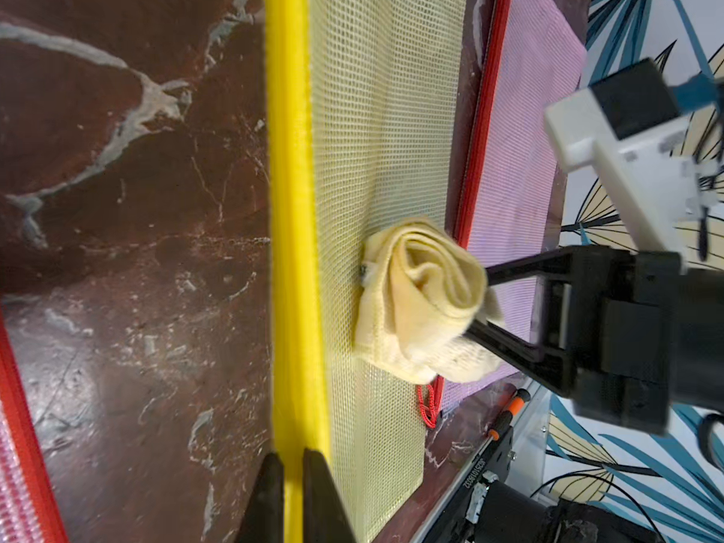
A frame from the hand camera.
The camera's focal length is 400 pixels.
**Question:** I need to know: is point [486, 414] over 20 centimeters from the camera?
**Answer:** Yep

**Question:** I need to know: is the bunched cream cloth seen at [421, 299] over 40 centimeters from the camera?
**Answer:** Nope

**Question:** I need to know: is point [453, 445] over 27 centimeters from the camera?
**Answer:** Yep

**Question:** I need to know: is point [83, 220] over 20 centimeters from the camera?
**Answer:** Nope

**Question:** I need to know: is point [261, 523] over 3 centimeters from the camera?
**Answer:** Yep

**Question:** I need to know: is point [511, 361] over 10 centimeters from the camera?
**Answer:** Yep

